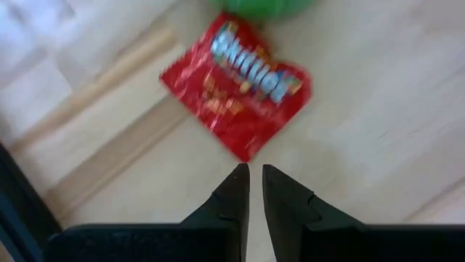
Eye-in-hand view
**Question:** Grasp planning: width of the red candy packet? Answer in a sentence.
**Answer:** To grasp the red candy packet, the gripper must open about 7.9 cm.

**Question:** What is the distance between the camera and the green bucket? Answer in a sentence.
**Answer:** The image puts the green bucket at a depth of 14.1 cm.

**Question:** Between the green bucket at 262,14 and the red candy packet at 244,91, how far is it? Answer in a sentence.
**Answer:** The distance from the red candy packet at 244,91 to the green bucket at 262,14 is 4.7 cm.

